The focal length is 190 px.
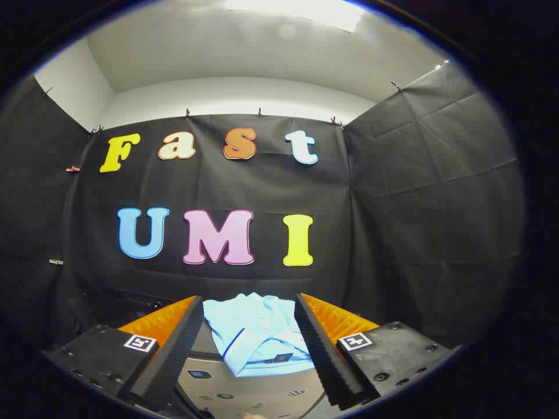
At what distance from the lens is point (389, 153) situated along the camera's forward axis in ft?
2.963

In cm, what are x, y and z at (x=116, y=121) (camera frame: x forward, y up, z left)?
(146.1, 132.0, 194.2)

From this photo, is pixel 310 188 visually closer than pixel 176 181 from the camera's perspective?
No

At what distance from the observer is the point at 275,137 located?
1.172 m

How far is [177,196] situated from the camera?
919 mm

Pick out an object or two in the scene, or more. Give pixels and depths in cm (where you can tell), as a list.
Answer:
- light blue polo shirt (255, 340): 28.3 cm
- washing machine (246, 396)

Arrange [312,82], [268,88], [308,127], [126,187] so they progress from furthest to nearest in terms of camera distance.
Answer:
[312,82]
[268,88]
[308,127]
[126,187]

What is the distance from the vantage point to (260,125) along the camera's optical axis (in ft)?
3.894

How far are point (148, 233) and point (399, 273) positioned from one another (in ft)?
4.215

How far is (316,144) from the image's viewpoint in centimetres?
121.4

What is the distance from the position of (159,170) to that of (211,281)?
2.585 feet

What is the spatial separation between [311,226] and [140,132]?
1.377 meters

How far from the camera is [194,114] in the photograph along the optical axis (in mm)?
1136

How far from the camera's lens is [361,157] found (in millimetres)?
1097

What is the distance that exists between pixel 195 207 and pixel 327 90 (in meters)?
2.969

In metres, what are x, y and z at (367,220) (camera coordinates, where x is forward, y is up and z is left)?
(0.999, -0.064, -0.502)

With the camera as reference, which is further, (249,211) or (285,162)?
(285,162)

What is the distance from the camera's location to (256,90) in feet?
6.778
